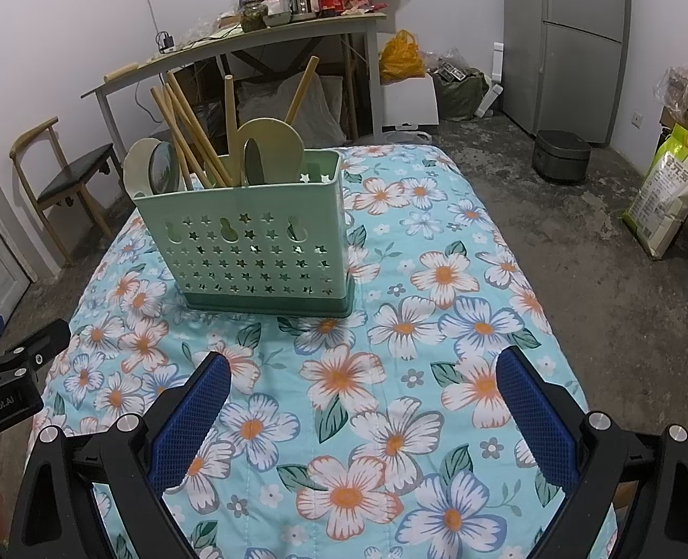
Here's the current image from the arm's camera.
the sticks seen at x=198, y=133 camera distance	10 inches.
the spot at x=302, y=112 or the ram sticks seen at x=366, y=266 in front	Not in frame.
the flowered cloth seen at x=418, y=337 depth estimate	11 inches.
farther of the spot at x=264, y=99 and the spot at x=390, y=384	The spot at x=264, y=99.
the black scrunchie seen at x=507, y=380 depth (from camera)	Not visible.
